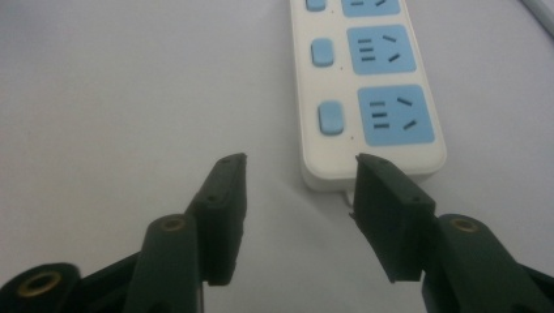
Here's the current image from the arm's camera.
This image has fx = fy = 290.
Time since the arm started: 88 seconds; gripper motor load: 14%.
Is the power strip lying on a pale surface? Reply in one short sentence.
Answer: Yes, the power strip is lying on a pale surface.
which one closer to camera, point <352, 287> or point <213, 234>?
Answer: Point <213, 234>
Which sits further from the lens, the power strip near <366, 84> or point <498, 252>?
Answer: The power strip near <366, 84>
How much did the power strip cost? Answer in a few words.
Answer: Can't tell from the photo.
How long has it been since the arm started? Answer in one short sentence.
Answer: It has been 88 seconds since the arm started.
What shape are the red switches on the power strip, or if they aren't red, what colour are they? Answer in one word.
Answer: Blue.
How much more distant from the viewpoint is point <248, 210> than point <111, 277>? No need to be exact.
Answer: 0.10 m
